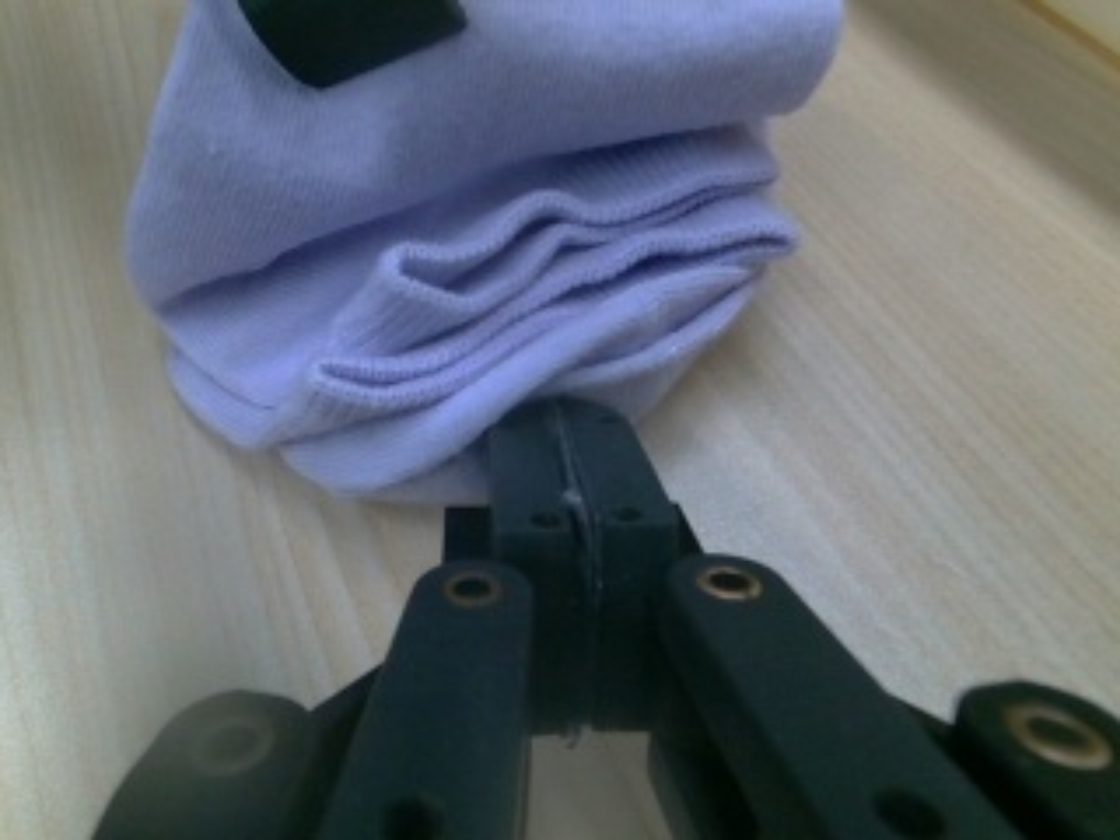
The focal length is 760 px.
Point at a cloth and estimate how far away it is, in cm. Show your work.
Position in the image: (453, 236)
Edge pixels: (131, 250), (789, 250)
Apparent size = 789 - 131 = 658 px
Physical size ≈ 9.1 cm
Distance from the camera = focal length * physical size / apparent size = 760 * 9.1 / 658 = 10.5 cm
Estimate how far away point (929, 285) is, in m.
0.122
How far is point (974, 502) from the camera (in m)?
0.105
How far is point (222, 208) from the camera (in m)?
0.098
